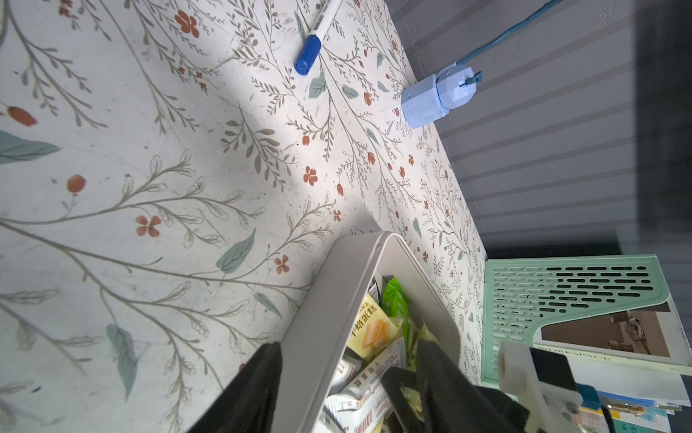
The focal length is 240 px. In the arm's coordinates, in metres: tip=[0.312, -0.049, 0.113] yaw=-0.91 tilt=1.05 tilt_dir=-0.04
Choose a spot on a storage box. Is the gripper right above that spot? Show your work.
Storage box: at (313, 345)
Going straight down, the gripper lands at: (233, 326)
Offset right in the image ≈ 0.041 m
Offset up in the image ≈ -0.013 m
Image right, in the arm's axes = (cos(yaw), sin(yaw)) = (cos(-0.91), sin(-0.91)) = (0.614, -0.790)
Image up, in the arm's axes = (-sin(yaw), cos(yaw)) = (0.790, 0.614)
Move = offset right * image right + offset up * image up = 0.041 * (0.614, -0.790) + (-0.013) * (0.790, 0.614) = (0.015, -0.040) m
Goal = tip + move = (0.312, -0.049) + (0.015, -0.040) = (0.327, -0.089) m
Length of the move = sqrt(0.015^2 + (-0.040)^2) = 0.043 m
Lined up (within 0.02 m)? 0.043 >= 0.02, so no
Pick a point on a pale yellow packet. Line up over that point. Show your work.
Pale yellow packet: at (373, 332)
Going straight down, the gripper lands at: (233, 326)
Offset right in the image ≈ 0.109 m
Offset up in the image ≈ -0.014 m
Image right, in the arm's axes = (cos(yaw), sin(yaw)) = (cos(-0.91), sin(-0.91)) = (0.614, -0.790)
Image up, in the arm's axes = (-sin(yaw), cos(yaw)) = (0.790, 0.614)
Move = offset right * image right + offset up * image up = 0.109 * (0.614, -0.790) + (-0.014) * (0.790, 0.614) = (0.056, -0.095) m
Goal = tip + move = (0.312, -0.049) + (0.056, -0.095) = (0.368, -0.144) m
Length of the move = sqrt(0.056^2 + (-0.095)^2) = 0.110 m
Lined up before moving (within 0.02 m)? 0.110 >= 0.02, so no
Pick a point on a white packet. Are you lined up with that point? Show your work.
White packet: at (361, 405)
Going straight down, the gripper lands at: (233, 326)
Offset right in the image ≈ 0.091 m
Offset up in the image ≈ -0.061 m
Image right, in the arm's axes = (cos(yaw), sin(yaw)) = (cos(-0.91), sin(-0.91)) = (0.614, -0.790)
Image up, in the arm's axes = (-sin(yaw), cos(yaw)) = (0.790, 0.614)
Move = offset right * image right + offset up * image up = 0.091 * (0.614, -0.790) + (-0.061) * (0.790, 0.614) = (0.008, -0.109) m
Goal = tip + move = (0.312, -0.049) + (0.008, -0.109) = (0.320, -0.158) m
Length of the move = sqrt(0.008^2 + (-0.109)^2) = 0.109 m
Lined up (within 0.02 m)? 0.109 >= 0.02, so no
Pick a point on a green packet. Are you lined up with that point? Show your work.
Green packet: at (395, 302)
Going straight down, the gripper lands at: (233, 326)
Offset right in the image ≈ 0.160 m
Offset up in the image ≈ 0.006 m
Image right, in the arm's axes = (cos(yaw), sin(yaw)) = (cos(-0.91), sin(-0.91)) = (0.614, -0.790)
Image up, in the arm's axes = (-sin(yaw), cos(yaw)) = (0.790, 0.614)
Move = offset right * image right + offset up * image up = 0.160 * (0.614, -0.790) + 0.006 * (0.790, 0.614) = (0.103, -0.123) m
Goal = tip + move = (0.312, -0.049) + (0.103, -0.123) = (0.415, -0.172) m
Length of the move = sqrt(0.103^2 + (-0.123)^2) = 0.160 m
Lined up (within 0.02 m)? 0.160 >= 0.02, so no
